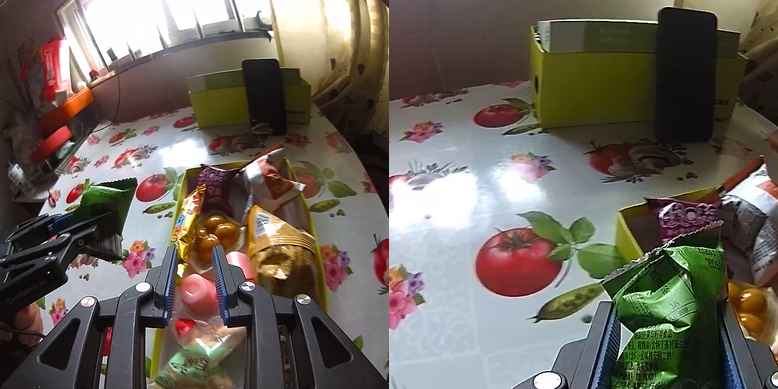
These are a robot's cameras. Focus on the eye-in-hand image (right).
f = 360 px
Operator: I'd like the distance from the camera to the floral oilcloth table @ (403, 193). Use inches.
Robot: 12.9 in
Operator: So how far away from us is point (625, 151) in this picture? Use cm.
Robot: 39.2 cm
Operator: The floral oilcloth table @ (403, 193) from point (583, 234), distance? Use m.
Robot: 0.191 m
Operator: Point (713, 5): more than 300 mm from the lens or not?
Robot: yes
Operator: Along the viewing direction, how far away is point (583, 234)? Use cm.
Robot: 29.0 cm
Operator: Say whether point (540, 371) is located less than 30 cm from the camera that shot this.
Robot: yes
